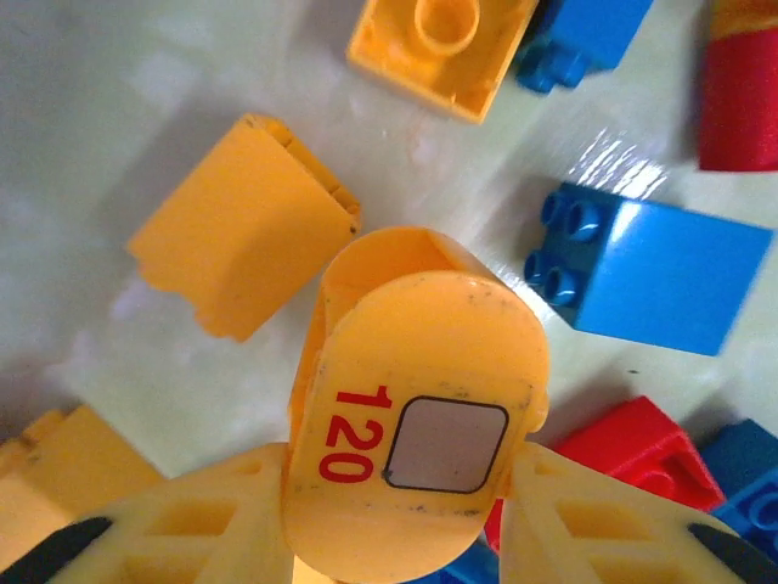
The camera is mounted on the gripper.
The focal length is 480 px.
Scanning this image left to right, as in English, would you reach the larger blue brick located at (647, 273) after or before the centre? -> After.
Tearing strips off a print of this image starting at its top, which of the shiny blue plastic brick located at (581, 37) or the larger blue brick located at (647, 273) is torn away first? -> The shiny blue plastic brick.
